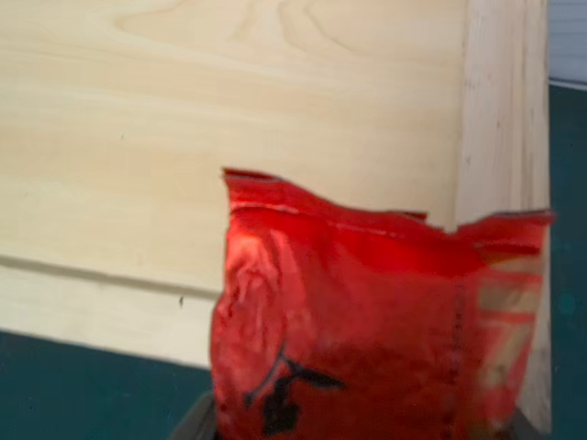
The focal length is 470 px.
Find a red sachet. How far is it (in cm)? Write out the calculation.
Pixel: (353, 330)
Edges: (212, 375), (513, 414)
Apparent size = √((513 - 212)² + (414 - 375)²) = 304 px
Real size ≈ 4.5 cm
Distance = focal length × real size / apparent size = 470 × 4.5 / 304 = 7.0 cm
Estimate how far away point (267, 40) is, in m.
0.205
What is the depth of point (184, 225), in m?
0.174
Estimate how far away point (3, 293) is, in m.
0.166
